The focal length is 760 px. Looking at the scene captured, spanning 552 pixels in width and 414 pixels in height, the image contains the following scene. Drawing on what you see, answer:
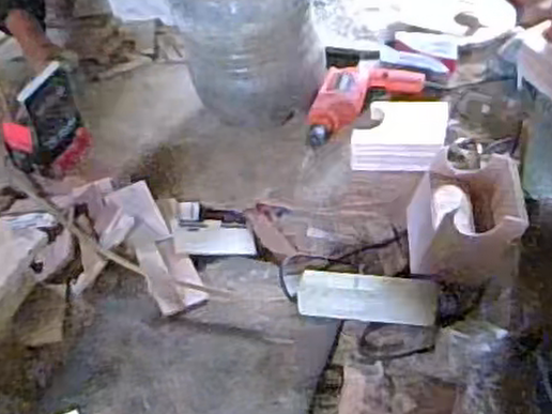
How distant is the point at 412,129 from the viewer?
1.289m

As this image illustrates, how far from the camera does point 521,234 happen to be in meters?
1.045

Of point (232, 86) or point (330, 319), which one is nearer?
point (330, 319)

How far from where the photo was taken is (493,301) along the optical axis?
1.049m

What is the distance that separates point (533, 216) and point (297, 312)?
1.198ft

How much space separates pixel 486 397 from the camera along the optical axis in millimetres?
951

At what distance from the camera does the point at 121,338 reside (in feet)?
3.643

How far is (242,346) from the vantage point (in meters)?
1.089

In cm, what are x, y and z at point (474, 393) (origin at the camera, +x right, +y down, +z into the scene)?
(25.5, 23.9, 95.1)

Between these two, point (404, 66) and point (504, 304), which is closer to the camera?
point (504, 304)

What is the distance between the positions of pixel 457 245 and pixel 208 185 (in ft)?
1.498

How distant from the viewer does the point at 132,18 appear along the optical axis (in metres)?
1.790

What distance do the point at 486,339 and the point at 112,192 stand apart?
0.660 meters

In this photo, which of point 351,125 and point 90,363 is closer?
point 90,363

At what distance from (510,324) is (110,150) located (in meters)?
0.815

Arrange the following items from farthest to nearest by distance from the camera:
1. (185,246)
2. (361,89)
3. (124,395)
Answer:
(361,89) → (185,246) → (124,395)

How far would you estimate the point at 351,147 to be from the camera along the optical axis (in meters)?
1.270

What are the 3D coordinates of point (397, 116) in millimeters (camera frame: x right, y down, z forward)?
(209, -155, 1301)

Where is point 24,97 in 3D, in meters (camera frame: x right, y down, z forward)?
(-0.413, -0.179, 1.315)

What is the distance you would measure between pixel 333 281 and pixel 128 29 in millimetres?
865

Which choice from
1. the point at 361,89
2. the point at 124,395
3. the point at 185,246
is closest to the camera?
the point at 124,395

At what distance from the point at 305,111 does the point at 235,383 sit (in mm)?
532

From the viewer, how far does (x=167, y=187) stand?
4.296 ft
